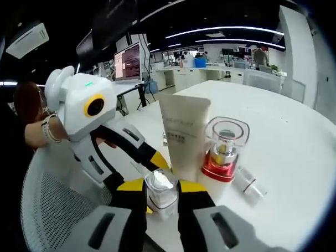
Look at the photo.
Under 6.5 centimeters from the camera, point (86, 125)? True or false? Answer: false
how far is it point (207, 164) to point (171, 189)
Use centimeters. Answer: I get 4.1 centimeters.
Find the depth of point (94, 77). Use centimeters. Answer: Roughly 9.8 centimeters.
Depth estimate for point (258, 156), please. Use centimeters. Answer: Close to 23.0 centimeters.
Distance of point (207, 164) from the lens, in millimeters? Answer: That's 103 millimeters.
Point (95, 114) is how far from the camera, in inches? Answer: I'd say 4.3 inches.
